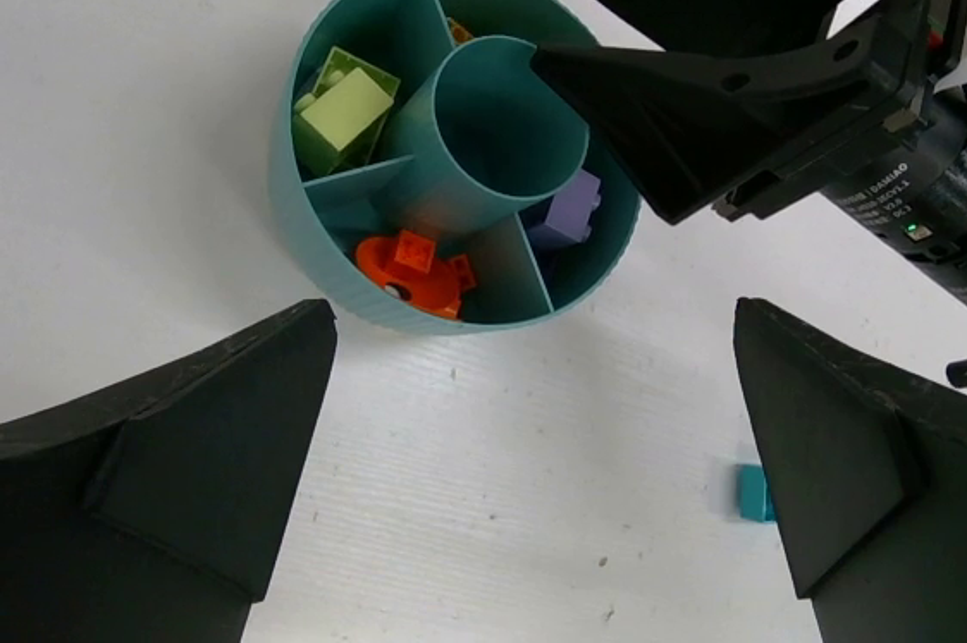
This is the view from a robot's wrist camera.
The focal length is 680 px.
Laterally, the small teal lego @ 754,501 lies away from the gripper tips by 0.12 m to the right.
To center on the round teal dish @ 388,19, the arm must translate left.
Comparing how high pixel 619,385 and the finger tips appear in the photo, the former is lower.
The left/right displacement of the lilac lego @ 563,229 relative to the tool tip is 0.01 m to the right.
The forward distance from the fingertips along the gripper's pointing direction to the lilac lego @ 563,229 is 0.10 m.
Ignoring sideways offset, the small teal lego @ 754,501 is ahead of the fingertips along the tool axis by 0.05 m.
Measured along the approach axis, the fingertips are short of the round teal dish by 0.17 m.
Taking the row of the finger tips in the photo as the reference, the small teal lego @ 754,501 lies below it.
